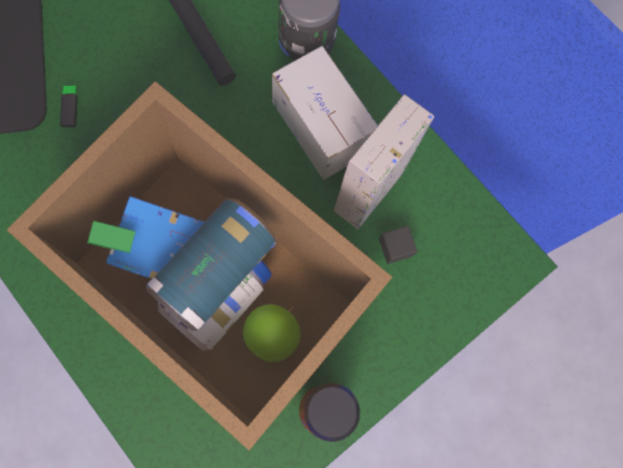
- How far into the scene is the block at (111, 237), counting from the camera? Measure in mm. Just the number.
= 673
- Which is closer to the camera if you compare the can at (330, 412) and the cube at (398, 244)?
= can
- I want the one farther from the camera, the spot at pixel (159, 249) or the spot at pixel (420, 318).
= spot at pixel (420, 318)
- Which object has the greater depth, the box at (152, 237) or the spot at pixel (37, 112)?
= spot at pixel (37, 112)
- Along the viewing direction, how far away is the spot at pixel (250, 76)? Measure in mm. Just the number.
= 867
- The spot at pixel (110, 215): more than 380 millimetres from the lens or not? True or false?
= true
